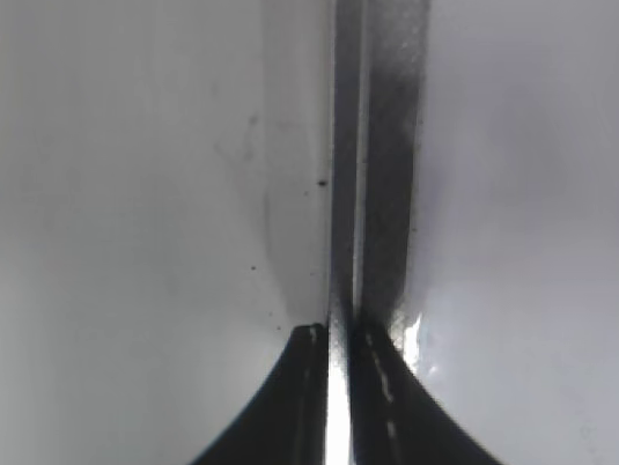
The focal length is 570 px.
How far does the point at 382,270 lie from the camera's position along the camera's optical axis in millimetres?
119

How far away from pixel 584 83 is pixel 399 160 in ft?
0.12

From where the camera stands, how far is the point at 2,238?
0.12 meters

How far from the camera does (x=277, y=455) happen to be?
0.246 feet

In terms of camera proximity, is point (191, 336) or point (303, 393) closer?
point (303, 393)

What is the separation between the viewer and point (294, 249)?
4.68 inches

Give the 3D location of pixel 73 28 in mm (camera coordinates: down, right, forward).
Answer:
(-37, -43, 104)

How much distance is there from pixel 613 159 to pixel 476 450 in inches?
2.66

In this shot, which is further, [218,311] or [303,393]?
[218,311]

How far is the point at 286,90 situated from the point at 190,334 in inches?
2.25

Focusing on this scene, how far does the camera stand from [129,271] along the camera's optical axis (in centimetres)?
12.2

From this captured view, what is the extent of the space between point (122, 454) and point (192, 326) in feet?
0.12

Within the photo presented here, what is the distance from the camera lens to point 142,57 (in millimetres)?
104

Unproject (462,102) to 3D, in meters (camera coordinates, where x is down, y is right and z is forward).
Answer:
(-0.025, 0.029, 0.108)

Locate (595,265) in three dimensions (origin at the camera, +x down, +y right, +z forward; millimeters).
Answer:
(7, 59, 119)

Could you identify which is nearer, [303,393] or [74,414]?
[303,393]

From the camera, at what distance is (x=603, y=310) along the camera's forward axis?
0.12 meters

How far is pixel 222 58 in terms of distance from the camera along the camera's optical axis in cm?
10.6

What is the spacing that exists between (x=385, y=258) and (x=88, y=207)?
0.203ft

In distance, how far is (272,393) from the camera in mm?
91

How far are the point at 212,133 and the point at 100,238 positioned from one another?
0.03m
